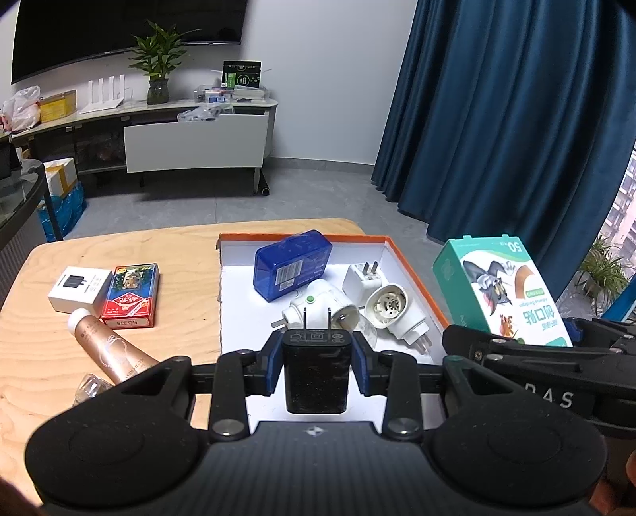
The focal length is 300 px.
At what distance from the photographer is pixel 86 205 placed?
1086 millimetres

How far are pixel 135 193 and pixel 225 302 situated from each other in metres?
1.280

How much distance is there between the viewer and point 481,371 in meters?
0.081

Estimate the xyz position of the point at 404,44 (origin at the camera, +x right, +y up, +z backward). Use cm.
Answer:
(50.7, 131.8, -129.4)

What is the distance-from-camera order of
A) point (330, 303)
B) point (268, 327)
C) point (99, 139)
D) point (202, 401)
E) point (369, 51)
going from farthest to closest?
point (369, 51)
point (99, 139)
point (268, 327)
point (330, 303)
point (202, 401)

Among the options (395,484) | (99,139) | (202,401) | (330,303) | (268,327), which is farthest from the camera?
(99,139)

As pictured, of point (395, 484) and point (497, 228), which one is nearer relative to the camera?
point (395, 484)

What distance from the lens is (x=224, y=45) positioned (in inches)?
43.19

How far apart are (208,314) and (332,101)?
1583mm

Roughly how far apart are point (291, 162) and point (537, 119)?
136.3 cm

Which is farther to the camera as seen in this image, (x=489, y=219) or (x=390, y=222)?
(x=390, y=222)

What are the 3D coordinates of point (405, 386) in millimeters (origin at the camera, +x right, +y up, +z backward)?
(25, -33, -78)

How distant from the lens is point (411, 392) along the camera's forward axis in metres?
0.074

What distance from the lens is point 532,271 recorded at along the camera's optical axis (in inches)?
6.35

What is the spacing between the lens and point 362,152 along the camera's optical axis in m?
1.768

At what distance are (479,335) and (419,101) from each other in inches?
58.56

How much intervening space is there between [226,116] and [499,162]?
1063mm

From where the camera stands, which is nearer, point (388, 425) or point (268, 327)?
point (388, 425)

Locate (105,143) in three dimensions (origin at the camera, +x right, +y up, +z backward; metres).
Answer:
(-0.990, 0.594, -1.024)

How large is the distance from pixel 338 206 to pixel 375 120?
67.0 centimetres

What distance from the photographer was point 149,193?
49.40 inches

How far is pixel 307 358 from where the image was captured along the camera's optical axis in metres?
0.130

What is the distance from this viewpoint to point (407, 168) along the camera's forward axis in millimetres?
1482
